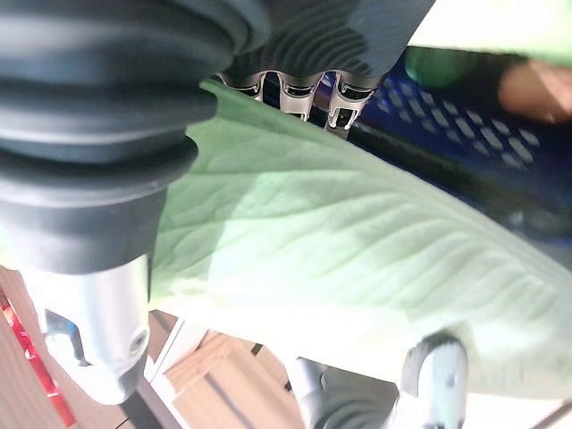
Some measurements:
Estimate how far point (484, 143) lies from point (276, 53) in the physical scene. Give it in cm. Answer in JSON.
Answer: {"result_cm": 31.4}
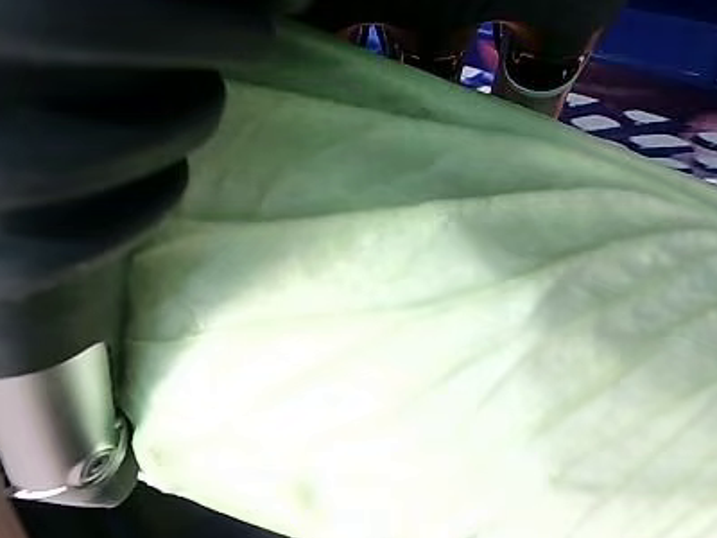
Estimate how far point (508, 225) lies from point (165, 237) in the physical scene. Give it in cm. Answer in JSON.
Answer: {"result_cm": 5.1}
